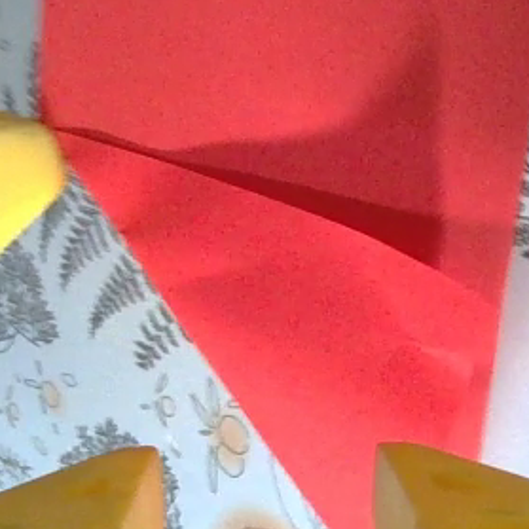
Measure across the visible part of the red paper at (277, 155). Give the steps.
True span ~ 9.3 cm
Endpoints: (66, 148), (519, 163)
Span in the image = sqrt((519 - 66)**2 + (163 - 148)**2) = 453 px
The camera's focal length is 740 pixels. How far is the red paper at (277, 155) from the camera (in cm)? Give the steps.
Distance from the camera = focal length * true span / span in the image = 740 * 9.3 / 453 = 15.2 cm
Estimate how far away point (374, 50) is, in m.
0.149
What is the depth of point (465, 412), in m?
0.149
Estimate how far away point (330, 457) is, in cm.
16.7
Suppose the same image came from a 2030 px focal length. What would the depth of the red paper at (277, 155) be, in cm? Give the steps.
Distance from the camera = focal length * true span / span in the image = 2030 * 9.3 / 453 = 41.7 cm
